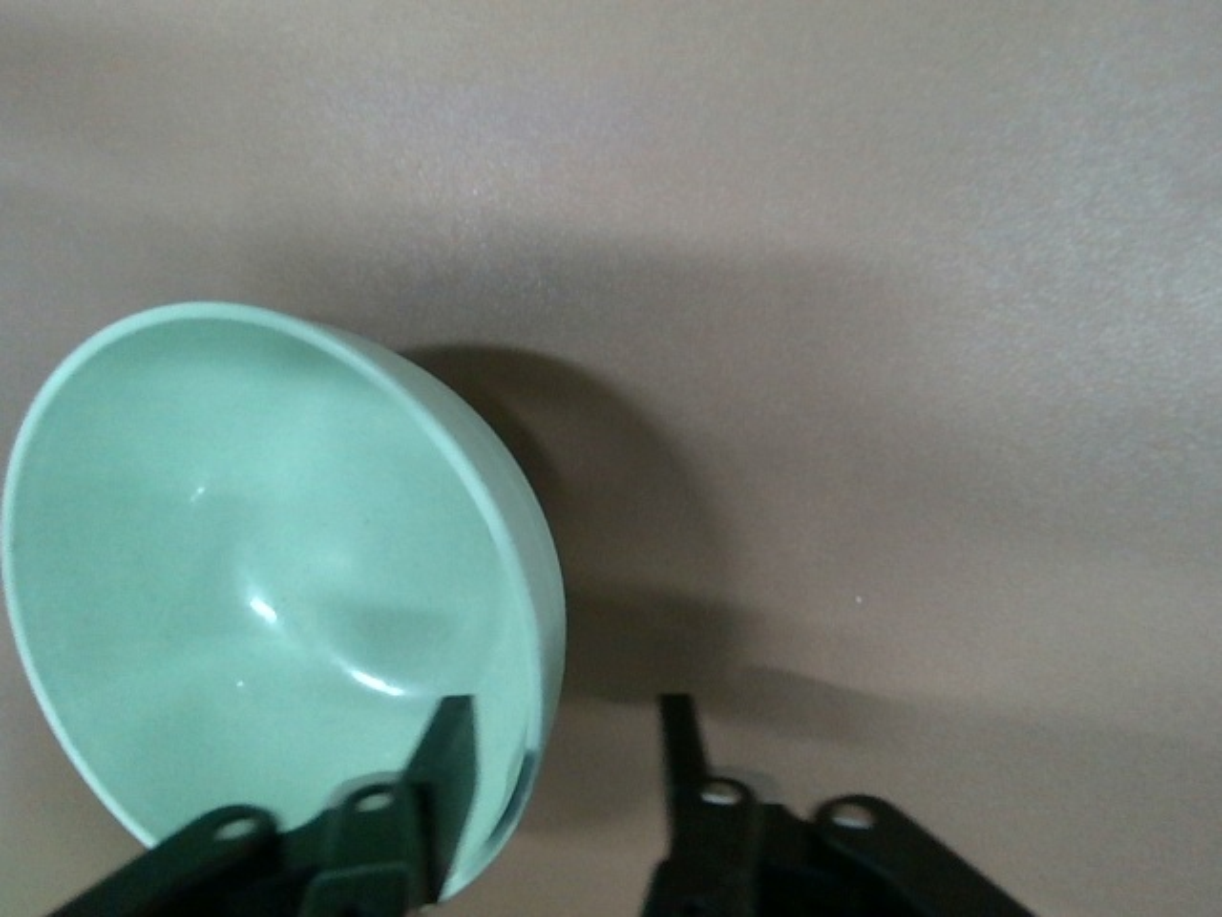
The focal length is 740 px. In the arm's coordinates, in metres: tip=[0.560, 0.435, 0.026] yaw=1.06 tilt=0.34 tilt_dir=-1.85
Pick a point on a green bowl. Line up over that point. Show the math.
Green bowl: pixel (273, 543)
Going straight down, the gripper lands at: (567, 730)
Offset right in the image ≈ -0.087 m
Offset up in the image ≈ 0.033 m
Image right, in the arm's axes = (cos(yaw), sin(yaw)) = (cos(1.06), sin(1.06)) = (0.489, 0.872)
Image up, in the arm's axes = (-sin(yaw), cos(yaw)) = (-0.872, 0.489)
Move = offset right × image right + offset up × image up = -0.087 × (0.489, 0.872) + 0.033 × (-0.872, 0.489) = (-0.071, -0.060) m
Goal = tip + move = (0.560, 0.435) + (-0.071, -0.060) = (0.489, 0.375) m
Distance to move = √((-0.071)² + (-0.060)²) = 0.093 m
Lined up already (within 0.02 m)? 0.093 ≥ 0.02, so no
